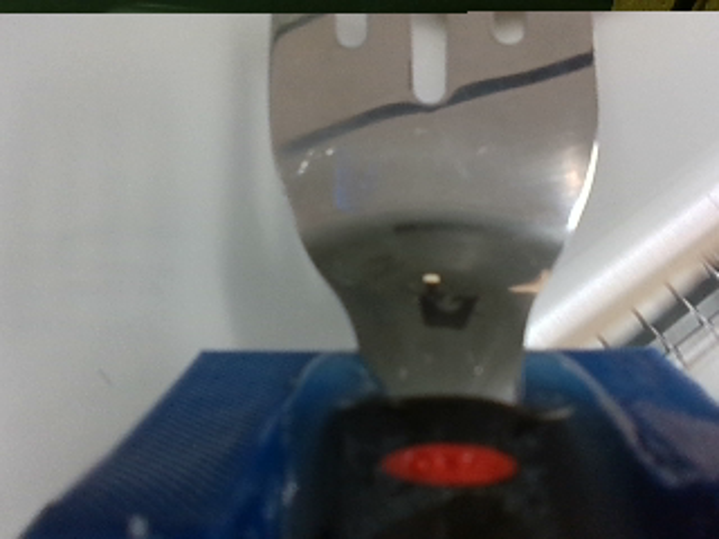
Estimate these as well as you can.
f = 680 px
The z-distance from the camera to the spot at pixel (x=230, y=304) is 16.6 cm.
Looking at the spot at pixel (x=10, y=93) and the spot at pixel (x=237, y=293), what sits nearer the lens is the spot at pixel (x=237, y=293).
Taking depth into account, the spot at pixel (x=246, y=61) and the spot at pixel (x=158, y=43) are 2.7 cm apart.
